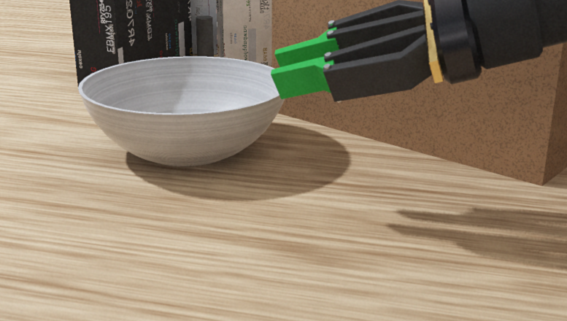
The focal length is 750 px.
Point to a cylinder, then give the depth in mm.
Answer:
(204, 36), 993 mm

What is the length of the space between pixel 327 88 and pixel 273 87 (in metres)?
0.186

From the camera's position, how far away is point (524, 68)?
60.8 cm

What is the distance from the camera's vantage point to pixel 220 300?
1.515 feet

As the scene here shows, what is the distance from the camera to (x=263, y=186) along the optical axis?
2.044ft

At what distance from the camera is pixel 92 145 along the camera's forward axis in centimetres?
70.9

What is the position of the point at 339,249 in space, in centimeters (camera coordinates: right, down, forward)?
(3.9, 6.2, 52.3)

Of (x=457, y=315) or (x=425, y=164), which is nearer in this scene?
(x=457, y=315)

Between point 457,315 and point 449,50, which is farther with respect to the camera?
point 449,50

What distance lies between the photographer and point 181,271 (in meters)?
0.495

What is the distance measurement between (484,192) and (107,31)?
0.454 meters

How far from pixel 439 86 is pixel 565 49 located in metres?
0.114

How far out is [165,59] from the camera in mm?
755

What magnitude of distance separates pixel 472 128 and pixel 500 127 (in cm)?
2.6

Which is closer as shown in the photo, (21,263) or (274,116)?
(21,263)

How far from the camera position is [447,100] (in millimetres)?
662

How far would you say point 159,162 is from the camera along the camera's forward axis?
0.650m

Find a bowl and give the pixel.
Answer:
(182, 95)

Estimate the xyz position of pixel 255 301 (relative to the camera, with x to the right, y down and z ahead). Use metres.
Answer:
(-0.017, 0.086, 0.461)
